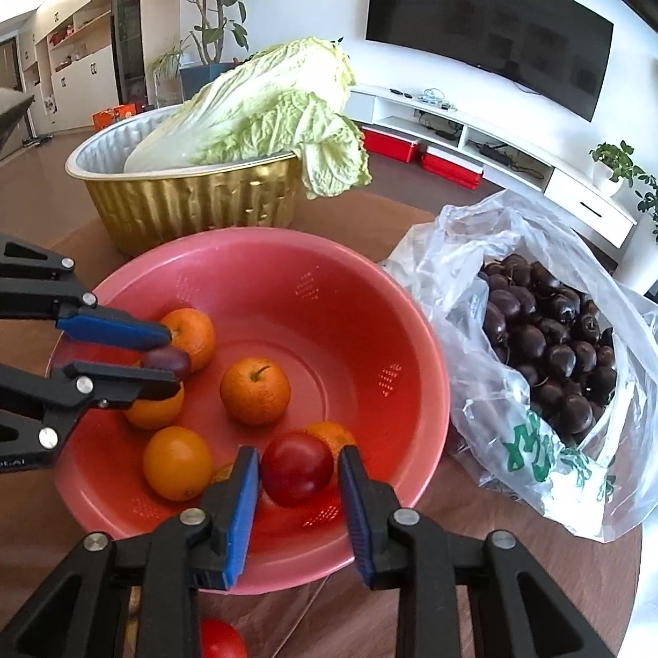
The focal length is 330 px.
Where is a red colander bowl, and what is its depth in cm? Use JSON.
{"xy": [350, 301], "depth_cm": 18.5}
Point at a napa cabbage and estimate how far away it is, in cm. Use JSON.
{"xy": [264, 113], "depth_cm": 15.8}
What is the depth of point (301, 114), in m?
0.157
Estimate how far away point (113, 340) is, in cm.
14.4
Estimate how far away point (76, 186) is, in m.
1.461
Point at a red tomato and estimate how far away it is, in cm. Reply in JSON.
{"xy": [221, 650], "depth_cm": 9.7}
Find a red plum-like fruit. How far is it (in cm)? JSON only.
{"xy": [297, 468], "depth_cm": 12.3}
